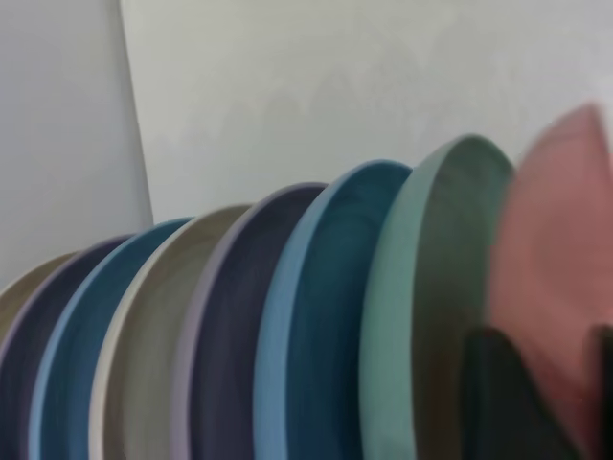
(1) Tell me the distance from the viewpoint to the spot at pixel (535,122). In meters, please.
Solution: 0.292 m
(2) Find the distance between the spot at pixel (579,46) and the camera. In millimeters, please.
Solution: 277 mm
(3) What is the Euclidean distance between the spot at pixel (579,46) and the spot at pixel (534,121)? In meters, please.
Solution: 0.038 m
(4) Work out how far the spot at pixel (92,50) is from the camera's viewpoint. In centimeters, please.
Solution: 49.5 cm
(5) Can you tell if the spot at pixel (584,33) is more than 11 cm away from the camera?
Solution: yes
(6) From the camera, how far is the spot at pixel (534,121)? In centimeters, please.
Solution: 29.2 cm
